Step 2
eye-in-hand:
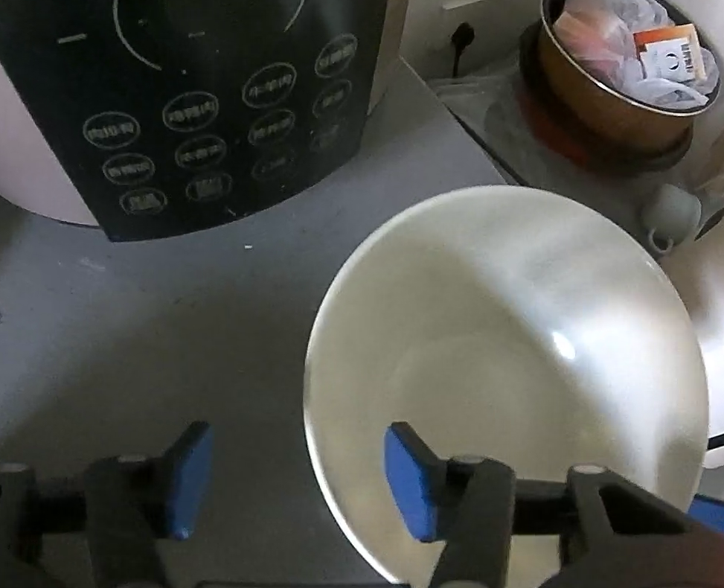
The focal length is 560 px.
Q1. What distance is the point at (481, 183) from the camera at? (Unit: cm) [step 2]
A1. about 30.2 centimeters

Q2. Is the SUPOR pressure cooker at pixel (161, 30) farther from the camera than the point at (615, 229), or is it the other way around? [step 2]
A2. the point at (615, 229)

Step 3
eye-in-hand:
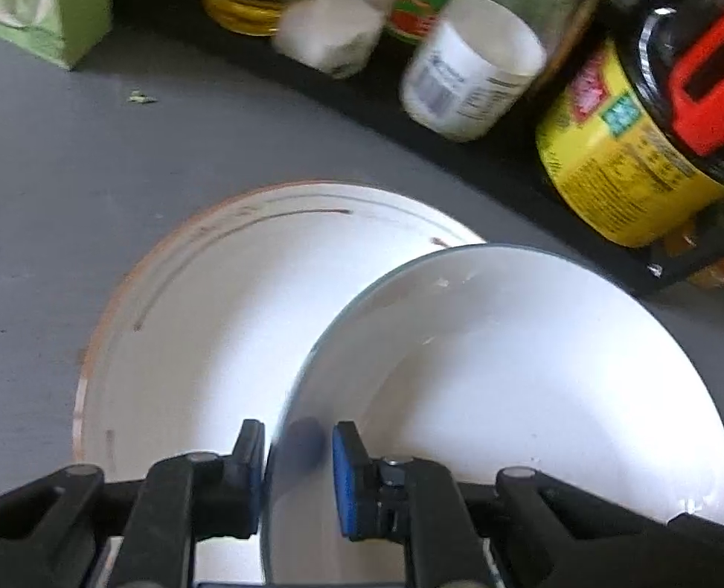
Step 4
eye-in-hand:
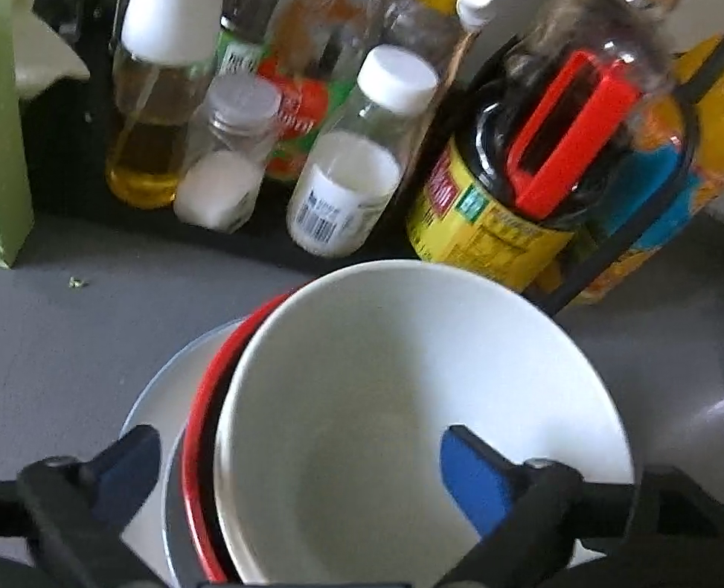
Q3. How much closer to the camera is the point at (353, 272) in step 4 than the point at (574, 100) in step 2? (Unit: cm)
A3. 36.6 centimeters

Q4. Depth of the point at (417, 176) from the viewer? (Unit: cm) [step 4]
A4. about 35.9 centimeters

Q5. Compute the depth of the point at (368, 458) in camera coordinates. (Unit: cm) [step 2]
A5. about 19.6 centimeters

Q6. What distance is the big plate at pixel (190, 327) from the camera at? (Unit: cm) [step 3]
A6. about 20.8 centimeters

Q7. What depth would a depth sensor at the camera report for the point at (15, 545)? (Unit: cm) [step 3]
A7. about 5.9 centimeters

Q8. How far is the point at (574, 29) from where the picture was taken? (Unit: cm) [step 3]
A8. about 24.5 centimeters

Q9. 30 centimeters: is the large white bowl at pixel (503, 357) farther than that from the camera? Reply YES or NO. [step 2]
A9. NO

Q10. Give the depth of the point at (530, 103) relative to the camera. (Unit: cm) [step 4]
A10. about 28.6 centimeters

